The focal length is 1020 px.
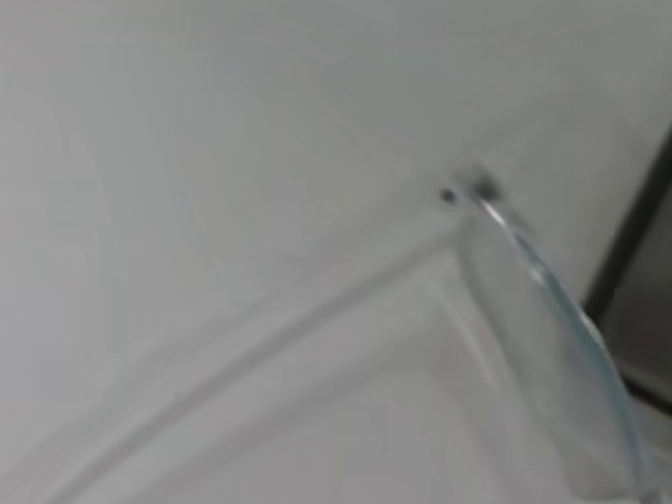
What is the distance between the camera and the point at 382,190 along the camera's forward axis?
21.8 centimetres

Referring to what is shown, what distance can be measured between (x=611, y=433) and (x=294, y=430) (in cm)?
6.8

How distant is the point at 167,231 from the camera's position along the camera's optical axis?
21.5cm

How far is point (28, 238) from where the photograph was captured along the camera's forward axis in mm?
214

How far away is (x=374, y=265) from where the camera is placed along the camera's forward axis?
21.8cm

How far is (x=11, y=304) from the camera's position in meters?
0.21

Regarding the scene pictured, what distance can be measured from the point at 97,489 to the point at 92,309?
3.7 centimetres

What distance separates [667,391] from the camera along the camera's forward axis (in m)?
0.21

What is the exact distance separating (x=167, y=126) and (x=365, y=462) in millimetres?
82

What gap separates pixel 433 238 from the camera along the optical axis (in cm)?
21.8

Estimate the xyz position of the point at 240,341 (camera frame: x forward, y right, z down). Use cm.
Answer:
(21.6, -2.0, 1.9)

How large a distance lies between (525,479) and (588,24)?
100 millimetres

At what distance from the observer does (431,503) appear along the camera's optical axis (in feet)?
0.71

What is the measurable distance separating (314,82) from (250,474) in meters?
0.08

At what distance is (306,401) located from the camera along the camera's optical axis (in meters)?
0.22

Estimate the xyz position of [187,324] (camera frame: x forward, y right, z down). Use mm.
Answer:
(216, -31, 15)

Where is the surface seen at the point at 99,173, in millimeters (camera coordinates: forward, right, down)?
(214, -48, -16)
